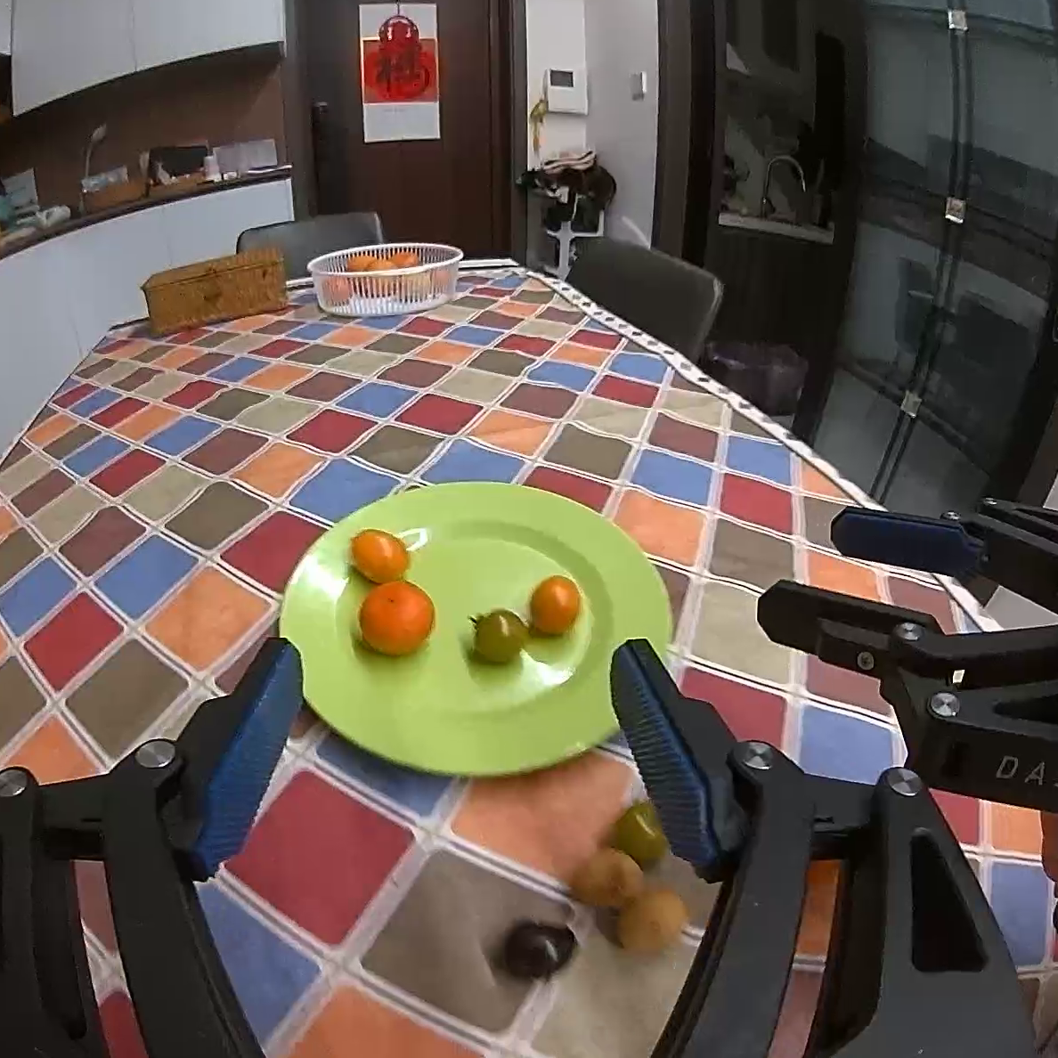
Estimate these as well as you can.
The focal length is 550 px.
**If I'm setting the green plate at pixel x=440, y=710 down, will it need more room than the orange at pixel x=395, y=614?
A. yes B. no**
A. yes

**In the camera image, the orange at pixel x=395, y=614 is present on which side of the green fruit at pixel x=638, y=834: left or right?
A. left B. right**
A. left

